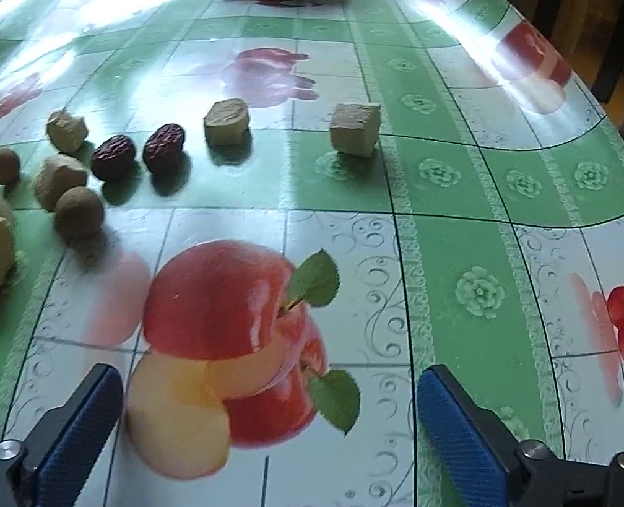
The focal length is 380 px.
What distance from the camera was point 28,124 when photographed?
203 mm

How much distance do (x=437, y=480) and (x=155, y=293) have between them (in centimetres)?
12.1

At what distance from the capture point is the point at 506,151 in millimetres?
204

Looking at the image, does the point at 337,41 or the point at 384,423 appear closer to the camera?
the point at 384,423

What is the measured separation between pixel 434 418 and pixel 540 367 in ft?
0.194

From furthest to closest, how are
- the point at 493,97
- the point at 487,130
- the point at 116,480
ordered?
the point at 493,97 → the point at 487,130 → the point at 116,480

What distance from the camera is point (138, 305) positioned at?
132 millimetres

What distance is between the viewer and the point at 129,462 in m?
0.098

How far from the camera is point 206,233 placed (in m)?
0.154

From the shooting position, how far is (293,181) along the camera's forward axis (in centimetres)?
17.6

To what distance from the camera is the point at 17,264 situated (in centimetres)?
13.7

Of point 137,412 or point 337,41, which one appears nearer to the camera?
point 137,412

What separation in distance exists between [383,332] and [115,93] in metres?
0.231

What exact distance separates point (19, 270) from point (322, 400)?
0.468 feet

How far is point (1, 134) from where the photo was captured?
0.648 ft

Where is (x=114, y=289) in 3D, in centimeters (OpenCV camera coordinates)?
(-7.7, 1.4, 13.5)

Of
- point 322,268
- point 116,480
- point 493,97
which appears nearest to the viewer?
point 116,480

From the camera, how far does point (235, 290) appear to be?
0.139m

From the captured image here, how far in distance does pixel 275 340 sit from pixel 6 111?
0.930ft

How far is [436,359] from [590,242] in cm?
11.8

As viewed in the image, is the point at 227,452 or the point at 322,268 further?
the point at 322,268

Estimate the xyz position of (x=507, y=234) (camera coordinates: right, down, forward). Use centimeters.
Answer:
(9.4, -0.9, 16.5)

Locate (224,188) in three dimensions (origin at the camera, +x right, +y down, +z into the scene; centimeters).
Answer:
(-4.0, -3.0, 17.0)
